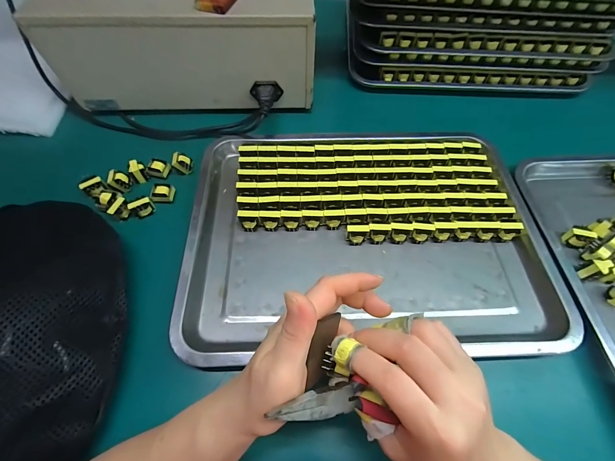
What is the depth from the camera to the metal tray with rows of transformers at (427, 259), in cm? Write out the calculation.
Edges: (169, 332), (582, 316)
Physical size across the view ≈ 48.3 cm
Apparent size = √((582 − 169)² + (332 − 316)²) = 413 px
Focal length ≈ 300 px
Distance = focal length × physical size / apparent size = 300 × 48.3 / 413 = 35.1 cm
